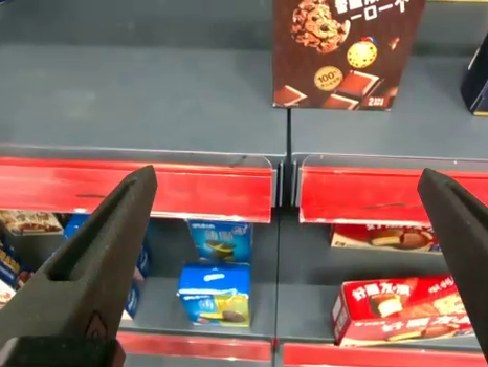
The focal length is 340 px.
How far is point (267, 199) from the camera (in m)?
0.25
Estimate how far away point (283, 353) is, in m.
0.58
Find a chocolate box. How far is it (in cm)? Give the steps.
Pixel: (342, 38)
Edges: (273, 55), (408, 55)
Apparent size = 408 - 273 = 135 px
True size ~ 9.1 cm
Depth = focal length * true size / apparent size = 340 * 9.1 / 135 = 22.9 cm
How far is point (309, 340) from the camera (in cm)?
57.1
